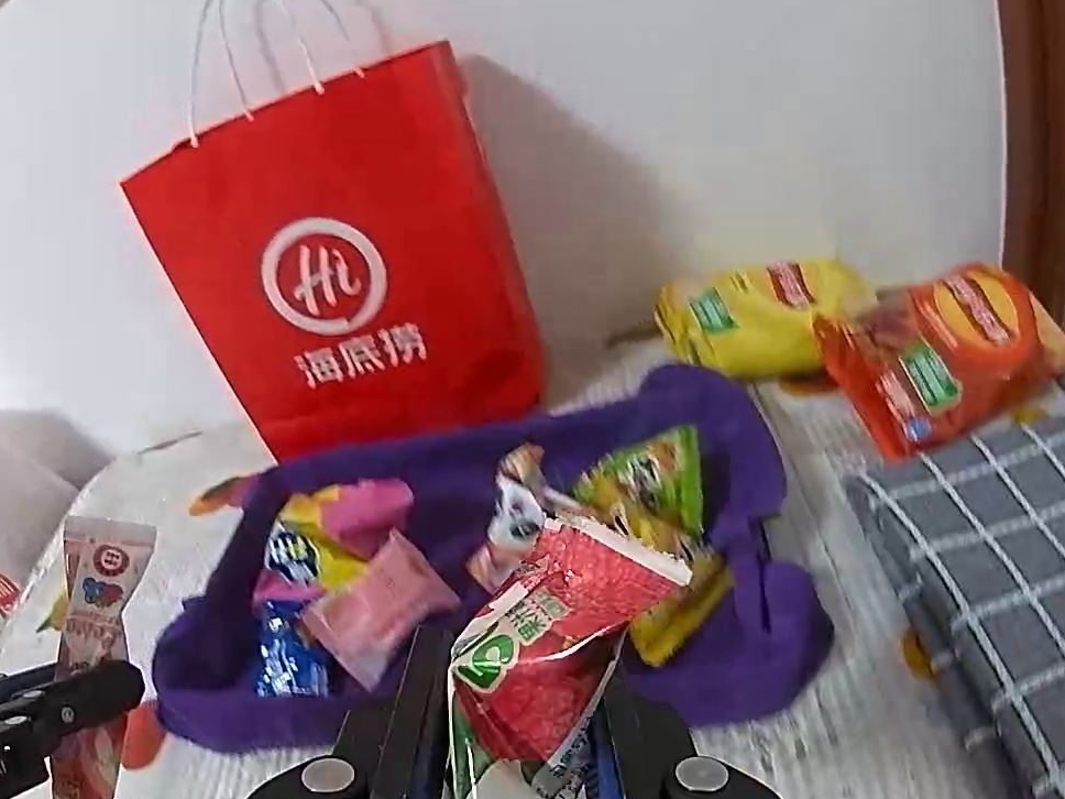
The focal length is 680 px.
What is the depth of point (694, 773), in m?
0.08
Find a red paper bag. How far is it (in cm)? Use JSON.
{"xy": [332, 238], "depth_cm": 40.0}
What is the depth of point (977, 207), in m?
0.48
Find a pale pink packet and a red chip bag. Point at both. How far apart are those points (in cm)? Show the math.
Pale pink packet: pixel (363, 620), depth ≈ 34.5 cm
Red chip bag: pixel (962, 347), depth ≈ 35.8 cm
Offset in the image plane ≈ 39.5 cm
Depth offset = 35.8 - 34.5 = 1.3 cm
Straight-line distance = sqrt(offset in the image plane^2 + depth offset^2) = sqrt(39.5^2 + 1.3^2) = 39.5 cm
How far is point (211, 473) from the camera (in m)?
0.57
